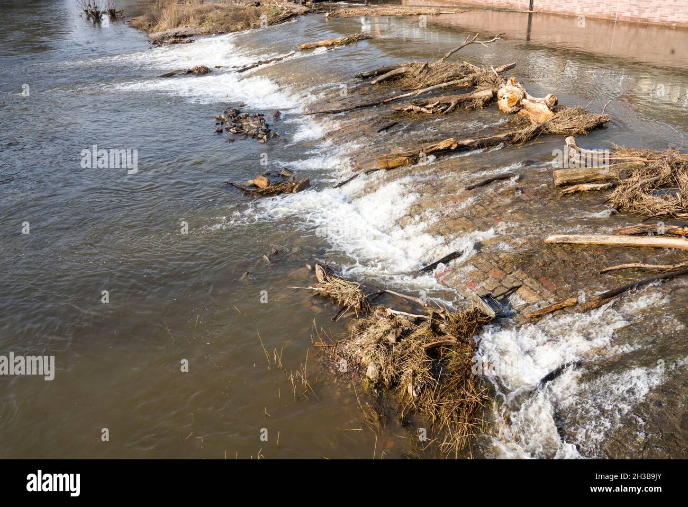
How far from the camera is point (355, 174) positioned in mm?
11742

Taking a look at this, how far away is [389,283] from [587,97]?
36.2 feet

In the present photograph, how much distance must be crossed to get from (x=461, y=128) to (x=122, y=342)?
10128 millimetres

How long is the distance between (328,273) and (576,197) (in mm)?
4924

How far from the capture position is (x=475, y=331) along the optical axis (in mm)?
6160

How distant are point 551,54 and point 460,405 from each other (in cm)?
1981

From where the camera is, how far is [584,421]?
488 cm

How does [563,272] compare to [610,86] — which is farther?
[610,86]

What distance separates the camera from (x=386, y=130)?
1361 cm

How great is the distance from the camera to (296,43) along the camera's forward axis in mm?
26188

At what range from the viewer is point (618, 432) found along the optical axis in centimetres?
466

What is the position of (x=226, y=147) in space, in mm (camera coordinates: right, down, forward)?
(-3912, -3534, 14836)

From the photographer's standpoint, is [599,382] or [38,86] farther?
[38,86]

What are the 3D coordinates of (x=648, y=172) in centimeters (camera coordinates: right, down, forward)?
(569, -151, 836)

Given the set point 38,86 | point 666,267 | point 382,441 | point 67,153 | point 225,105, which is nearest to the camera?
point 382,441

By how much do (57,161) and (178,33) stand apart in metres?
24.3

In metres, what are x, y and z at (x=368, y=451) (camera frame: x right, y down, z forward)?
(0.28, 2.24, 5.06)

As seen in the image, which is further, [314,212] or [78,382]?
[314,212]

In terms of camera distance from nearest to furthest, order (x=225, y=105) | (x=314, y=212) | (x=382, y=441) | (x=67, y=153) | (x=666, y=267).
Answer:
(x=382, y=441), (x=666, y=267), (x=314, y=212), (x=67, y=153), (x=225, y=105)

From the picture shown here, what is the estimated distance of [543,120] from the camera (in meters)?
11.9

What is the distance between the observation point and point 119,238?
9.95 metres

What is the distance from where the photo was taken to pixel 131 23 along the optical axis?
40438 millimetres

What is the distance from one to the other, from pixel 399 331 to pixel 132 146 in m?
12.9
